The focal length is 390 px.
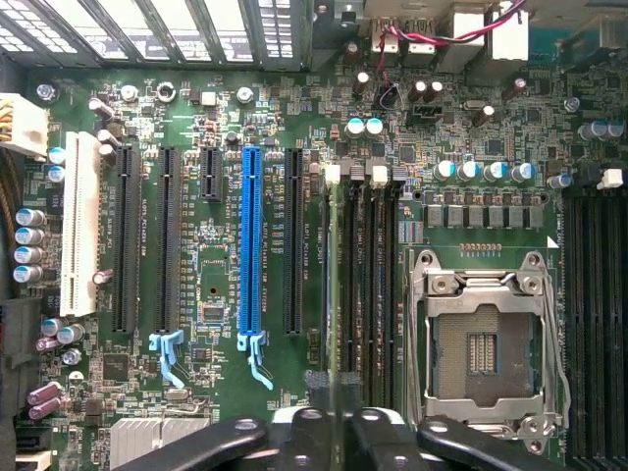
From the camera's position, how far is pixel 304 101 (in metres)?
0.20

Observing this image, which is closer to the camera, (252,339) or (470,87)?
(252,339)

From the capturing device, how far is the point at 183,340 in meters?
0.19

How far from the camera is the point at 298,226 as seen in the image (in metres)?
0.19

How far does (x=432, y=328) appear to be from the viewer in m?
0.19

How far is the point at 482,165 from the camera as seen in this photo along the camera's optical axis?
0.20 metres

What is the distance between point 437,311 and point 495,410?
0.06 m

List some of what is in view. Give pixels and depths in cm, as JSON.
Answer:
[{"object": "green motherboard", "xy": [212, 265], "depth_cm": 19.4}, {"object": "square silver processor socket", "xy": [485, 339], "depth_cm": 19.4}]

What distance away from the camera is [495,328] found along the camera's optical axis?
0.19m

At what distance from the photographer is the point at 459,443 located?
8.4 cm

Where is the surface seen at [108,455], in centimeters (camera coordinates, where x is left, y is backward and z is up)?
(10.1, -18.8, -10.6)

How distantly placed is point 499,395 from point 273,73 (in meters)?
0.20

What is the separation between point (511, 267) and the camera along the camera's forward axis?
7.80 inches

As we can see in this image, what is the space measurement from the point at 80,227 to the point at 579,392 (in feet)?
0.85

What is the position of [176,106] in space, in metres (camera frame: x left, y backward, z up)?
(0.070, -0.196, 0.068)

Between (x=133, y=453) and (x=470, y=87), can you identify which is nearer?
(x=133, y=453)

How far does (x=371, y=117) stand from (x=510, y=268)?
0.348 ft
